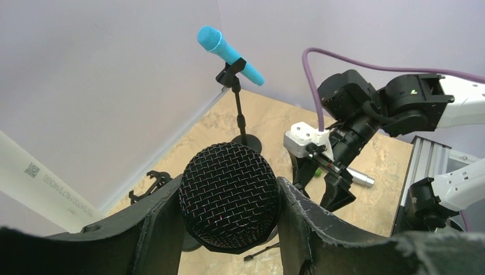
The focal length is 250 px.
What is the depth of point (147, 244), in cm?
7.9
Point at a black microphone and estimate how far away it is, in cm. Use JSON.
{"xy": [229, 201], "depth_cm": 10.9}
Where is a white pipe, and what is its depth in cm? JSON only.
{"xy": [31, 183], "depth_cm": 16.1}
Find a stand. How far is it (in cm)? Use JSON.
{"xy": [226, 77], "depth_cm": 59.1}
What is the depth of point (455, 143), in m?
0.734
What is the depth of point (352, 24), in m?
0.674
